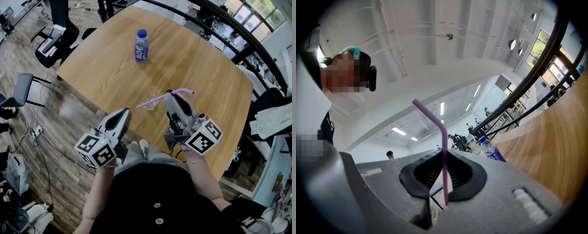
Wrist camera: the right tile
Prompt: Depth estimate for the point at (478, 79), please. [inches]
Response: 88.6 inches

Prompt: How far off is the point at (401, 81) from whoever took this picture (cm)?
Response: 191.5 centimetres

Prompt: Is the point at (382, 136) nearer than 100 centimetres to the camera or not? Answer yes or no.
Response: no

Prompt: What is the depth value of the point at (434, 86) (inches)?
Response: 71.8 inches

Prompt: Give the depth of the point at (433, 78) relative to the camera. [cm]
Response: 198.7 centimetres

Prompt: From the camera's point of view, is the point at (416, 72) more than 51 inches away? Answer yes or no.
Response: yes

